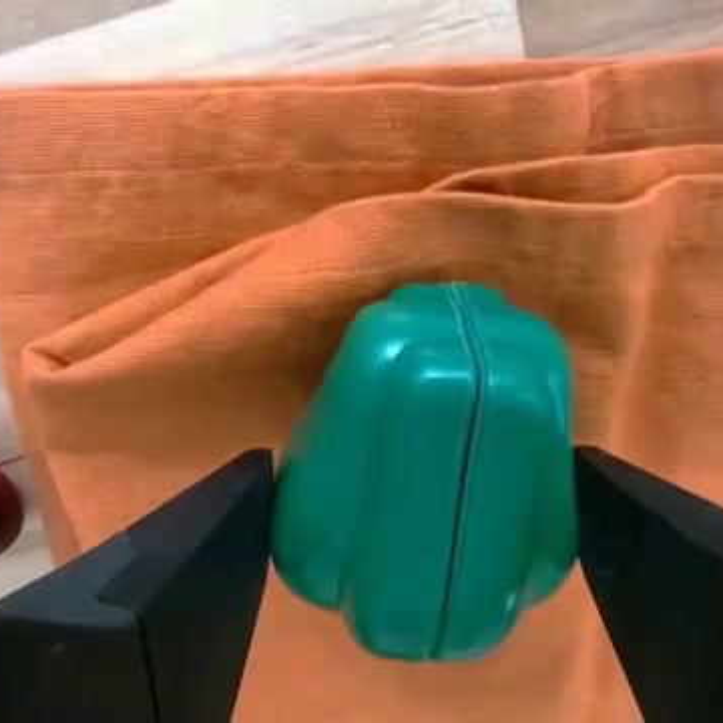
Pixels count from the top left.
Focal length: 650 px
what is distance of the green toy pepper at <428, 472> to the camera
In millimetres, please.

84 millimetres

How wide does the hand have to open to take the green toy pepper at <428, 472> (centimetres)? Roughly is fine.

4 centimetres

